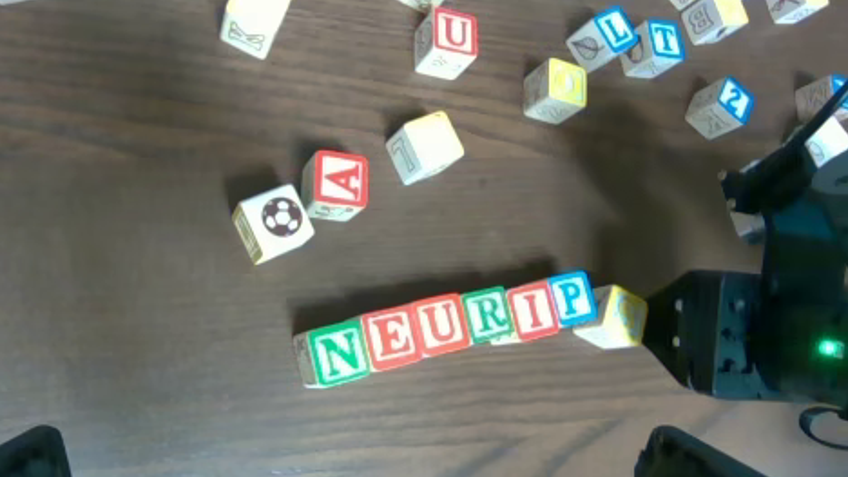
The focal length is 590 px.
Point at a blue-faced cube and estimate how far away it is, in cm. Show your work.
Pixel: (656, 55)
Endpoints: (653, 20), (653, 77)
Apparent size = 77 − 20 = 57 px
Physical size ≈ 4.1 cm
Distance = focal length × physical size / apparent size = 590 × 4.1 / 57 = 42.4 cm
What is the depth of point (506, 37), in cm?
41.9
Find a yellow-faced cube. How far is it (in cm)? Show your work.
Pixel: (611, 332)
Endpoints: (601, 347), (630, 294)
Apparent size = √((630 − 601)² + (347 − 294)²) = 60 px
Physical size ≈ 3.8 cm
Distance = focal length × physical size / apparent size = 590 × 3.8 / 60 = 37.4 cm
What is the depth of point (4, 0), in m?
0.31
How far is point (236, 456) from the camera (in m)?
0.30
